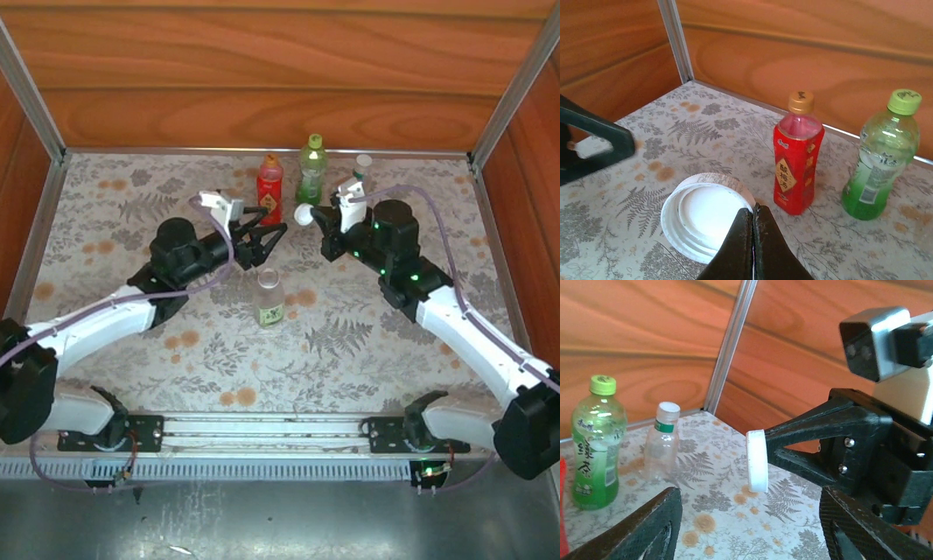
How far away does the surface at (647, 66) sit from the point where this was shot?
Answer:
Roughly 74.7 cm.
How far away does the white cap located at (703, 215) sit from the point where this was shot?
Answer:
Roughly 10.1 cm.
How far away does the surface at (704, 256) sit from the point where this was shot?
Answer:
Roughly 9.9 cm.
How far away does the surface at (827, 99) sit from the point where this was shot?
Answer:
Roughly 55.7 cm.
How far away does the surface at (842, 44) sit from the point where this was shot?
Answer:
Roughly 46.4 cm.
